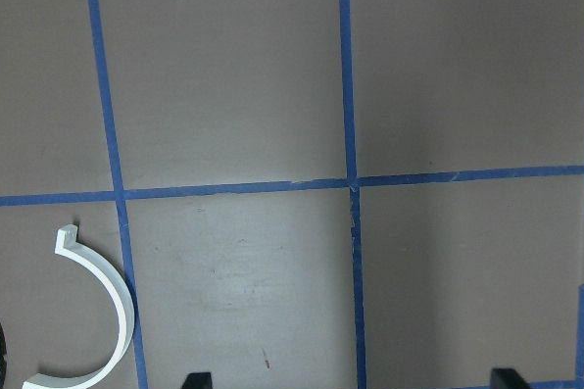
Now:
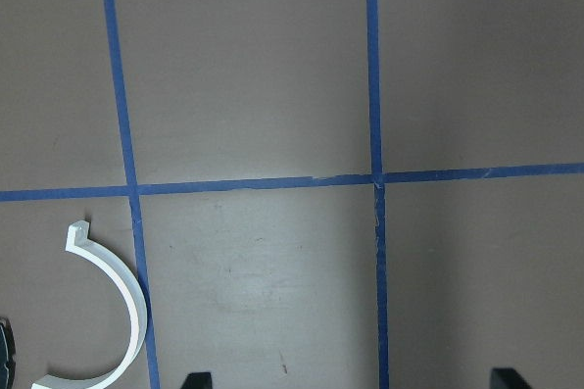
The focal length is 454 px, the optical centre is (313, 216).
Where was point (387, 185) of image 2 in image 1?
[362, 189]
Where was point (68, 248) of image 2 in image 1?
[57, 251]
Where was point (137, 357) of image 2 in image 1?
[125, 354]
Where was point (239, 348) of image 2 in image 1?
[223, 345]
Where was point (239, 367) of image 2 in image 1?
[224, 363]
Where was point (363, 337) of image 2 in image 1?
[341, 332]
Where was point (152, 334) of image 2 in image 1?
[139, 333]
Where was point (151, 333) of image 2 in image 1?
[138, 332]
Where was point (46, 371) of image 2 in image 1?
[37, 370]
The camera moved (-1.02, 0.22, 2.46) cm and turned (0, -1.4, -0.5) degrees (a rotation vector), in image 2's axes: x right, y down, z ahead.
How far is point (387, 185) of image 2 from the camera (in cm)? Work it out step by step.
Same point in image 1: (362, 189)
Lens distortion: small
Without the rotation = (362, 189) rotated by (0, 1.4, 0.5) degrees = (373, 189)
Shift in x = 373 - 387 = -14 px
Pixels from centre = 373 - 313 = 60 px
Depth = (focal length · move right - pixels from centre · move ahead) / shift = (454 · (-1.02) - 60 · 2.46) / (-14) = (-463.08 - 147.6) / (-14) = -610.68 / (-14) = 43.6 cm
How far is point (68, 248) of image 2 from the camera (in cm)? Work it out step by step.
Same point in image 1: (57, 251)
Lens distortion: small
Without the rotation = (57, 251) rotated by (0, 1.4, 0.5) degrees = (71, 248)
Shift in x = 71 - 68 = 3 px, too small to triangulate
Depth ≈ 43.1 cm
